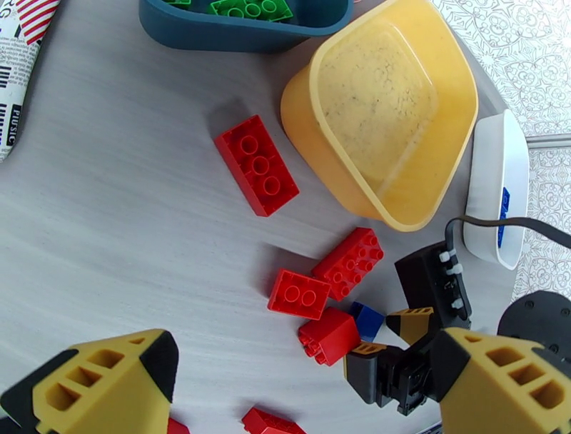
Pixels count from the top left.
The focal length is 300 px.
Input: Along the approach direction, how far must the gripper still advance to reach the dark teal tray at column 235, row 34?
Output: 132 mm.
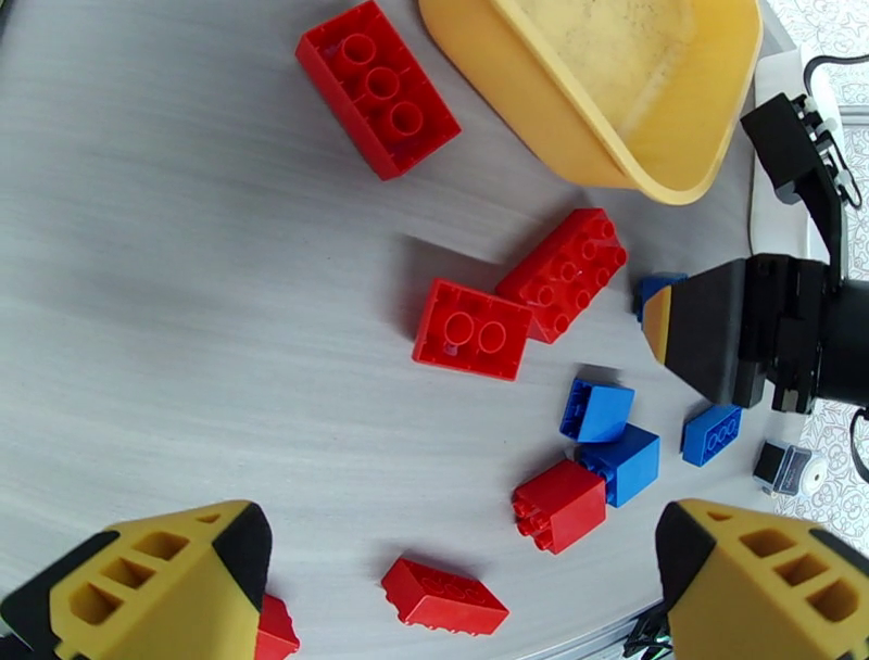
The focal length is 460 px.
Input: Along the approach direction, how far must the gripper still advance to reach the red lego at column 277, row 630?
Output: 14 mm.
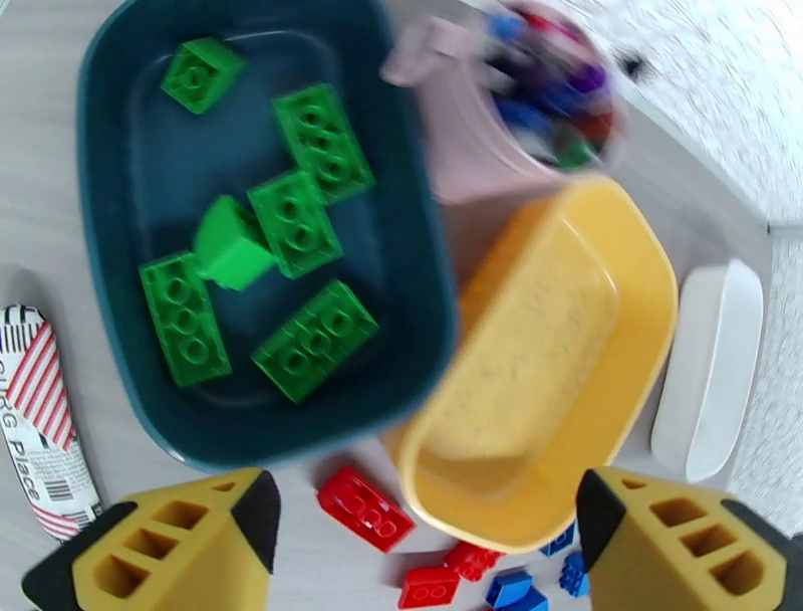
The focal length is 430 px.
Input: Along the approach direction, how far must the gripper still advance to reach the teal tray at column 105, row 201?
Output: 99 mm.
